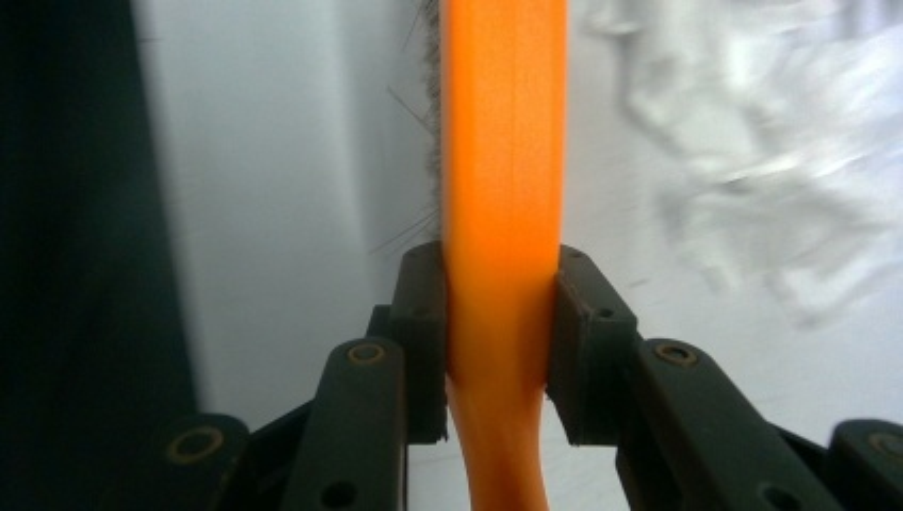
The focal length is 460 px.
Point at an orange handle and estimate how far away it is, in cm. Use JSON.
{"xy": [503, 35], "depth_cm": 8.1}
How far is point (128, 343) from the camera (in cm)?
14.9
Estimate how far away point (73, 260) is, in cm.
14.7
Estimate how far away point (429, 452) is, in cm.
15.7
